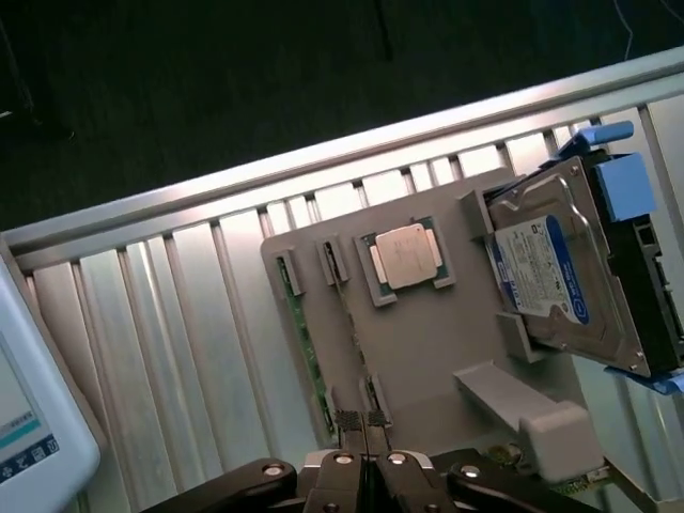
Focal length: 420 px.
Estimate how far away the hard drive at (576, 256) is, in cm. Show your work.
Actual span ≈ 10.1 cm
Edge pixels: (557, 164), (599, 360)
Span in the image = √((599 − 557)² + (360 − 164)²) = 200 px
Distance = focal length × actual span / span in the image = 420 × 10.1 / 200 = 21.2 cm
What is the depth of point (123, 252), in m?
0.345
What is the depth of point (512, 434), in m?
0.216
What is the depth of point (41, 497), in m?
0.291
